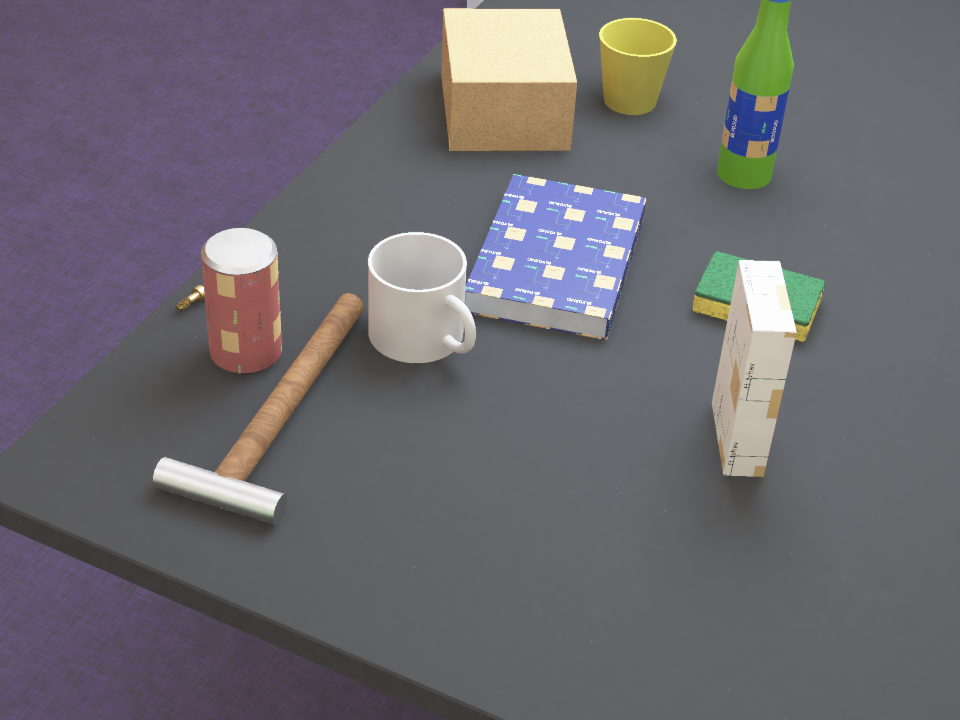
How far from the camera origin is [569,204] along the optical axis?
1608mm

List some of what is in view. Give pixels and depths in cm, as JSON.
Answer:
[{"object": "cup", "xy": [634, 63], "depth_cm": 173.8}, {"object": "box", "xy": [507, 80], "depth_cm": 167.0}]

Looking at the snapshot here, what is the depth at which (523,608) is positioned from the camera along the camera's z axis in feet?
4.046

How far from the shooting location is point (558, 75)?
168.3 cm

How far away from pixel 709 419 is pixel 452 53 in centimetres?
54.4

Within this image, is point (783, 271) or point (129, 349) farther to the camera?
point (783, 271)

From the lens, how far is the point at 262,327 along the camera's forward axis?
139.5cm

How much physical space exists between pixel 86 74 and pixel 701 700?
7.497 feet

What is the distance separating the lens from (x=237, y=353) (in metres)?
1.406

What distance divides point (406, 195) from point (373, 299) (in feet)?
0.833

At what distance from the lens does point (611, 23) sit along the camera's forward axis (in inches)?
70.24

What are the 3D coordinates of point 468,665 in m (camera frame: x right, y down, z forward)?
(-0.009, 0.232, 1.188)

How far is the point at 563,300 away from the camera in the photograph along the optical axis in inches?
58.55

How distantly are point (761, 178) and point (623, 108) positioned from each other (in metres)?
0.196

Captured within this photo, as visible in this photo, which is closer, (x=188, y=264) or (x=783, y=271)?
(x=783, y=271)

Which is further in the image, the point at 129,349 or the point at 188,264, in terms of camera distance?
the point at 188,264

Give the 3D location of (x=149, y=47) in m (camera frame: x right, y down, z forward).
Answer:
(-0.670, -0.634, 3.178)

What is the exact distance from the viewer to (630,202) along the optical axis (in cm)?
161.5
